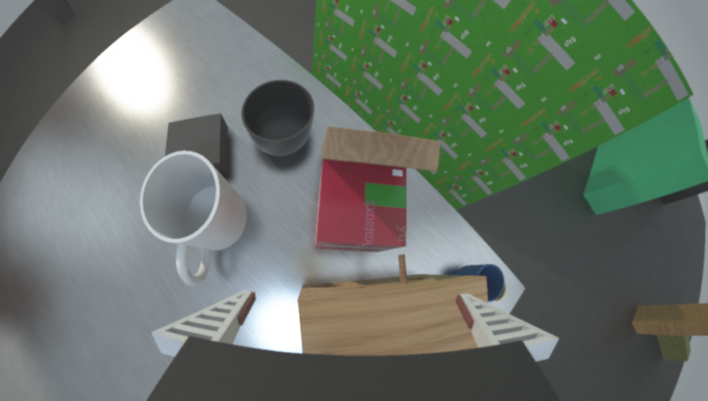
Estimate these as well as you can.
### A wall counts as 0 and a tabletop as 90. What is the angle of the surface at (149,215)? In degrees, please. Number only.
0

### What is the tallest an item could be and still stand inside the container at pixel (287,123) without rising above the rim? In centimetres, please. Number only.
4.5

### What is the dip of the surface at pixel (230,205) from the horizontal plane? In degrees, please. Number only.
90

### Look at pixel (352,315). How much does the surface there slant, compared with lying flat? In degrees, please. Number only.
0

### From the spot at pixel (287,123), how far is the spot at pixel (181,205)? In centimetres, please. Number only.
15.9

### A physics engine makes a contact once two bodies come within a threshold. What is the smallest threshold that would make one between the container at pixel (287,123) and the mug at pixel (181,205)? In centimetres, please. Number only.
5.3

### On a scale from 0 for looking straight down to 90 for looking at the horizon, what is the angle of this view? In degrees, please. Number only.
16

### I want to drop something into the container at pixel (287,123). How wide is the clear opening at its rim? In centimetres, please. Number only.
7.5

